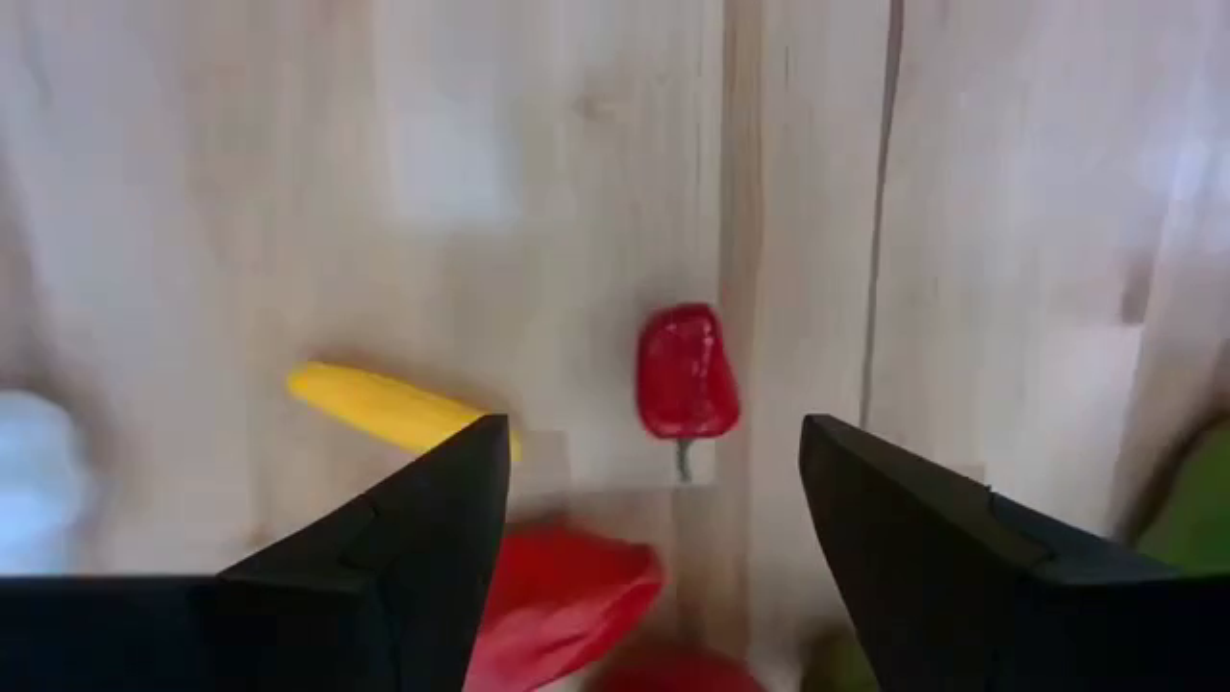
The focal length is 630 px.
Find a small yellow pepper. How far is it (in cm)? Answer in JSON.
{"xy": [394, 408], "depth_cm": 16.0}
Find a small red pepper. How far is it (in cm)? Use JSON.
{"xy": [687, 375], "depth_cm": 15.6}
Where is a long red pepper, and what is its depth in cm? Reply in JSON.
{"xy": [560, 600], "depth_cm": 16.3}
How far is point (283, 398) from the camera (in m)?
0.17
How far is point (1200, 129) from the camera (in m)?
0.17
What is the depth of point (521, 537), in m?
0.18
